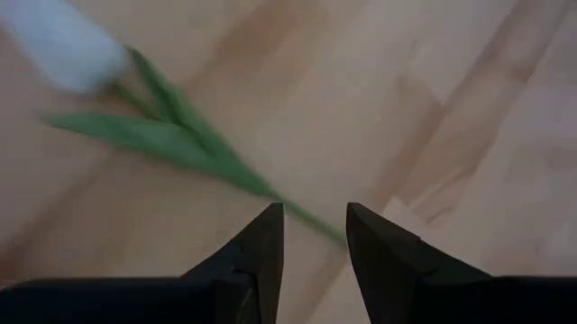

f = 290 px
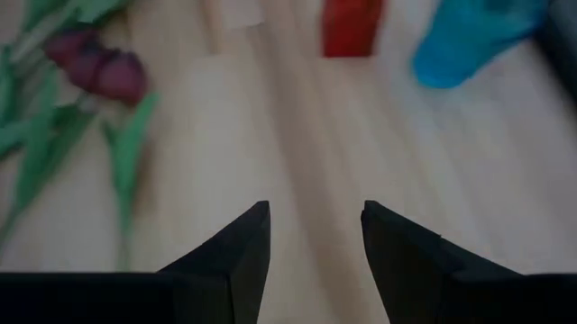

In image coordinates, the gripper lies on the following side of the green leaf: right.
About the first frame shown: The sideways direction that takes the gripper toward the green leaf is left.
